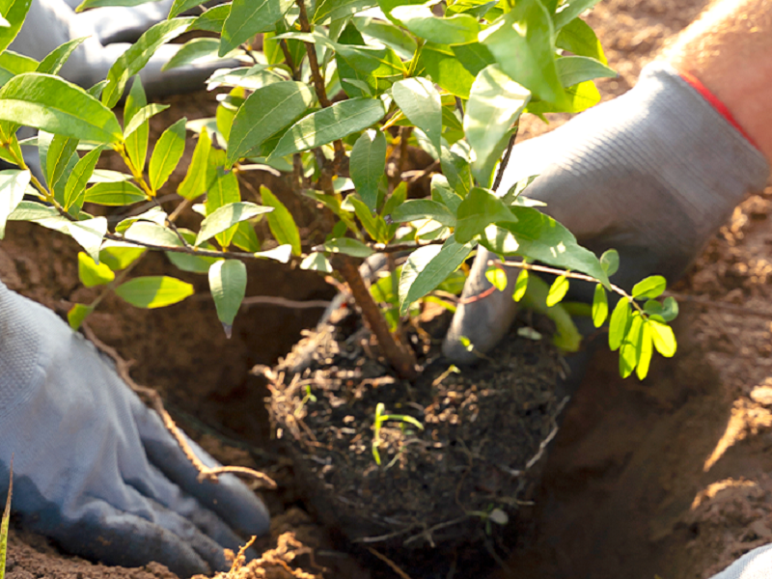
Tell me if the plant stem at (x=376, y=319) is beyond 200 mm from the camera.
Yes.
Tell me if the exposed root at (x=170, y=422) is beyond 200 mm from the camera.
Yes.
Tell me if the small weed sprout at (x=386, y=419) is beyond 200 mm from the camera.
Yes.
Tell me if the spot at pixel (x=78, y=65) is beyond 800 mm from the camera.
No.
Tell me if the spot at pixel (x=30, y=246) is beyond 700 mm from the camera.
No.
Tell me if the spot at pixel (x=129, y=417) is beyond 300 mm from the camera.
Yes.
Let me know the depth of the spot at pixel (x=32, y=36).
About 423 mm from the camera.
